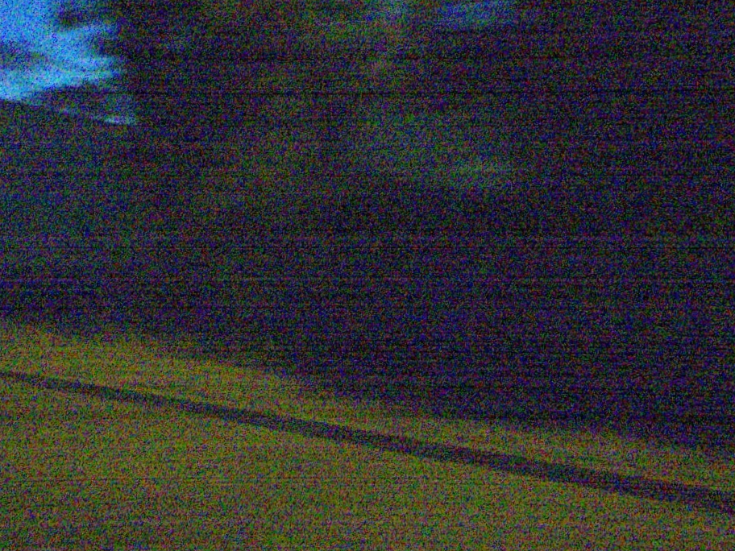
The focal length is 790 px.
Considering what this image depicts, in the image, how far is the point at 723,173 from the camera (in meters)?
5.62

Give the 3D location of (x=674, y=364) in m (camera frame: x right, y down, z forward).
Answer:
(2.17, 0.60, 5.93)

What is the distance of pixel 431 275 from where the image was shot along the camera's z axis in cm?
751

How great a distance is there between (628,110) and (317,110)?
4437 mm

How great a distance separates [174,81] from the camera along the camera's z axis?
34.2ft

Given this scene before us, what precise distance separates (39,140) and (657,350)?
694 inches

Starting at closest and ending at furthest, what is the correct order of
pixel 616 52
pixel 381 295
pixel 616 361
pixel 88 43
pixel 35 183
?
1. pixel 616 52
2. pixel 616 361
3. pixel 381 295
4. pixel 88 43
5. pixel 35 183

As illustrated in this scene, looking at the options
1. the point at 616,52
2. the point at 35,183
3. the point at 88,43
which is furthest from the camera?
the point at 35,183

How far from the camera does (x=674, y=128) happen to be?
6.12 meters

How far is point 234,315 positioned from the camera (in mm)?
8989

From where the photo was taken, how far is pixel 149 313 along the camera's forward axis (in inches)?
378

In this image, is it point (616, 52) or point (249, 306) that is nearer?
point (616, 52)

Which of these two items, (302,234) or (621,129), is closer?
(621,129)

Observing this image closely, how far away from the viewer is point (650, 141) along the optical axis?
6.79 metres

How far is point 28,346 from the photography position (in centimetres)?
870

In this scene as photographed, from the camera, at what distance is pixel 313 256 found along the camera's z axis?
26.7 ft

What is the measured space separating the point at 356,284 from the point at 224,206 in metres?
1.69

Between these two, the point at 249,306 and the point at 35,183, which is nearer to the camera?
the point at 249,306

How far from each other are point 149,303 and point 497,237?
4.73 meters

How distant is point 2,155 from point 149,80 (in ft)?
33.0

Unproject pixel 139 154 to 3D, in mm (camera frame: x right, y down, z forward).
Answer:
(-2769, -1414, 9303)

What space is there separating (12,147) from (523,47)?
15821 millimetres

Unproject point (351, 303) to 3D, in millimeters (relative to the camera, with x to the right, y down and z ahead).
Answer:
(-176, 265, 8168)
